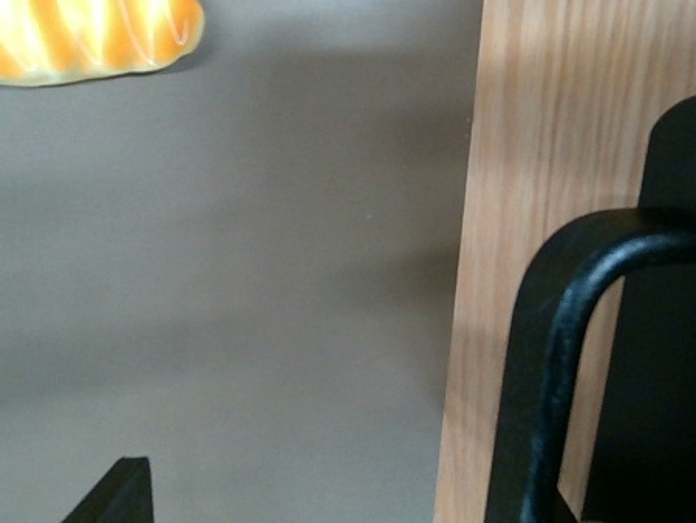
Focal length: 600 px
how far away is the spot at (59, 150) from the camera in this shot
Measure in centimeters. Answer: 30.9 cm
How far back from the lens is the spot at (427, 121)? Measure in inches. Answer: 14.0 in
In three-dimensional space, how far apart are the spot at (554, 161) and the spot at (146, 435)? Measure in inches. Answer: 12.2 in
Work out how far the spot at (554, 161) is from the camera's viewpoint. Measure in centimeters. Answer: 14.9 cm
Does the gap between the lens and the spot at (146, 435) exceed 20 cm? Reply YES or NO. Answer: YES
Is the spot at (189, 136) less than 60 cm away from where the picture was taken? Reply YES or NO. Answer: YES
